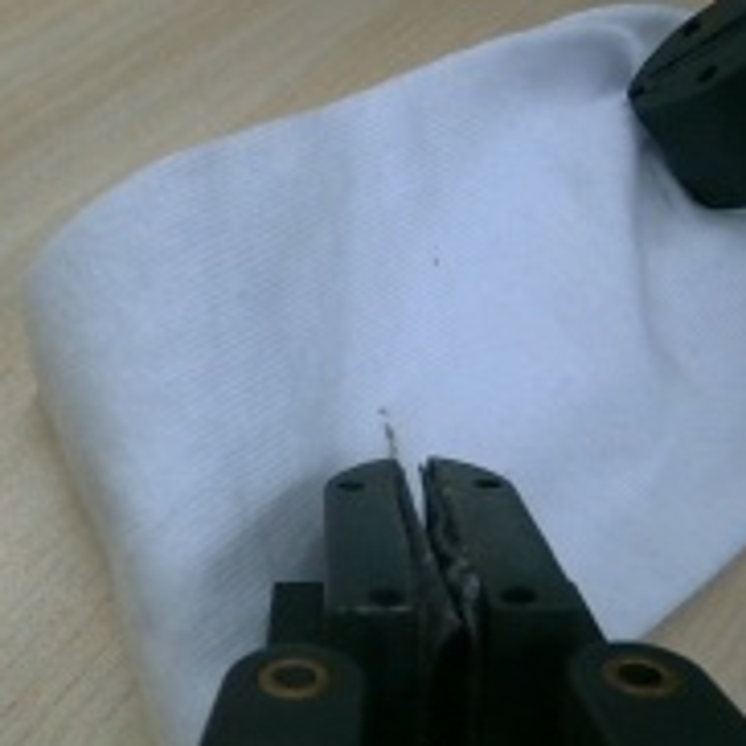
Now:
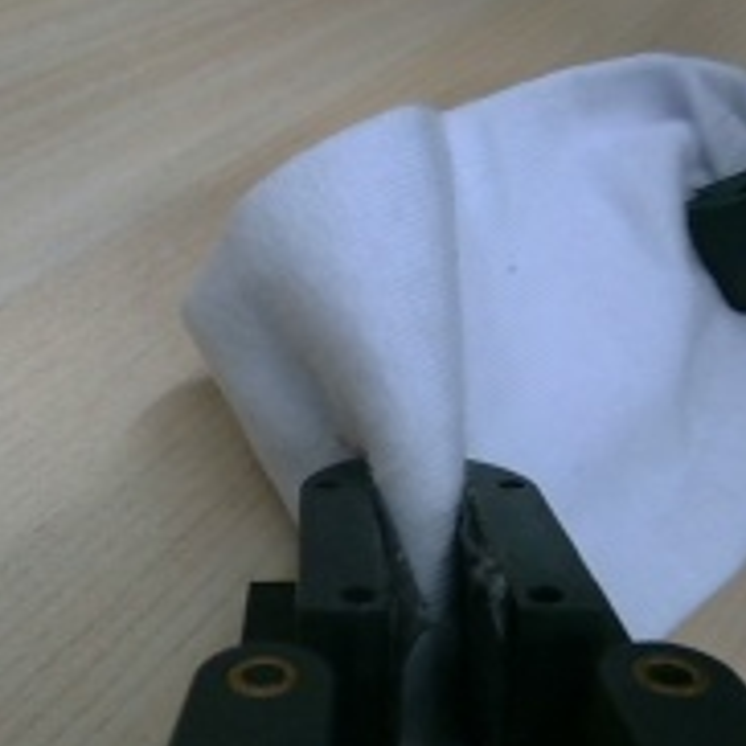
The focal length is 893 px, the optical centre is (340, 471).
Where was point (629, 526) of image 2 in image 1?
[607, 524]
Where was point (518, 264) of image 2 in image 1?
[451, 254]
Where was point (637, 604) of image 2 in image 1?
[623, 610]
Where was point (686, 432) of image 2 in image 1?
[670, 409]
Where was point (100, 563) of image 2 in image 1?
[22, 635]
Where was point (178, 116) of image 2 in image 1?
[82, 157]
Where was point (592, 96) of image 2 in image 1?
[522, 56]
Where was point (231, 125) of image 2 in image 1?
[140, 156]
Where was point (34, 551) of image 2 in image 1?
out of view
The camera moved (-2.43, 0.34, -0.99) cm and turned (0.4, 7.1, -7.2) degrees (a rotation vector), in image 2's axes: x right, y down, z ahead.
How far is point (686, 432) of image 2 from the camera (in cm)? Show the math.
Match in image 1: (670, 409)
Lens distortion: small
Without the rotation = (670, 409) rotated by (-0.4, -7.1, 7.2) degrees = (554, 451)
Shift in x = 554 - 686 = -132 px
Pixels from centre = 554 - 340 = 214 px
Depth = (focal length * move right - pixels from centre * move ahead) / shift = (893 * (-2.43) - 214 * (-0.99)) / (-132) = (-2169.99 - (-211.86)) / (-132) = -1958.13 / (-132) = 14.8 cm
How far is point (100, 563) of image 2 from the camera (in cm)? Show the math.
Match in image 1: (22, 635)
Lens distortion: small
Without the rotation = (22, 635) rotated by (-0.4, -7.1, 7.2) degrees = (-129, 600)
Shift in x = -129 - 100 = -229 px
Pixels from centre = -129 - 340 = -469 px
Depth = (focal length * move right - pixels from centre * move ahead) / shift = (893 * (-2.43) - (-469) * (-0.99)) / (-229) = (-2169.99 - 464.31) / (-229) = -2634.3 / (-229) = 11.5 cm
